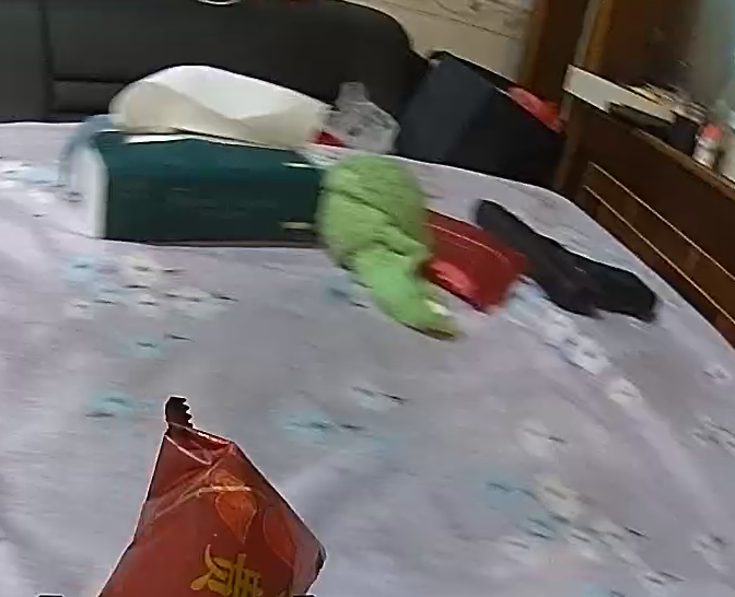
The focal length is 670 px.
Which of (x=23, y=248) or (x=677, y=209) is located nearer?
(x=23, y=248)

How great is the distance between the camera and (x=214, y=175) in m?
0.396

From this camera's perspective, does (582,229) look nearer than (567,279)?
No

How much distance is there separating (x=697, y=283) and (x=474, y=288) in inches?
28.61

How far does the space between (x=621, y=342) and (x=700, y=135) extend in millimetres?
783

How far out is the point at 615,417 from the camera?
36.6 centimetres

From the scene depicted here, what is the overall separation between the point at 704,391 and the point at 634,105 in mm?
870

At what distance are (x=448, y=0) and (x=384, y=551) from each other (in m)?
1.748

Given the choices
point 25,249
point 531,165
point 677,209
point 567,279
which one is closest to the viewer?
point 25,249

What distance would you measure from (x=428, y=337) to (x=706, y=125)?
3.100 feet

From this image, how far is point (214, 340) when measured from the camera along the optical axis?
0.321 m

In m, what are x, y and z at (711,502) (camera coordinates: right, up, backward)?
(0.197, -0.097, -0.327)

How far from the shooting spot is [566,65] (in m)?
1.499

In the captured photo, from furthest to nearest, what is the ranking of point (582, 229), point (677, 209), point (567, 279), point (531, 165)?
point (531, 165) > point (677, 209) > point (582, 229) > point (567, 279)

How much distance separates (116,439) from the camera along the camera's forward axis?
0.796 ft

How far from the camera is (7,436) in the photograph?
0.739 ft

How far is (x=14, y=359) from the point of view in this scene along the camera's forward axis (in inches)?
10.54

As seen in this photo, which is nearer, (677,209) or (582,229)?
(582,229)

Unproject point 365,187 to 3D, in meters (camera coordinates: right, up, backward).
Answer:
(0.001, 0.069, -0.420)

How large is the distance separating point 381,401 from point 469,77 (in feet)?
3.784

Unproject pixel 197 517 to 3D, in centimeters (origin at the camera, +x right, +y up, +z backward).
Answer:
(-2.8, -3.7, -10.6)

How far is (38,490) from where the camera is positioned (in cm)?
20.8

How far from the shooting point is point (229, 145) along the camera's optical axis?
0.419 metres
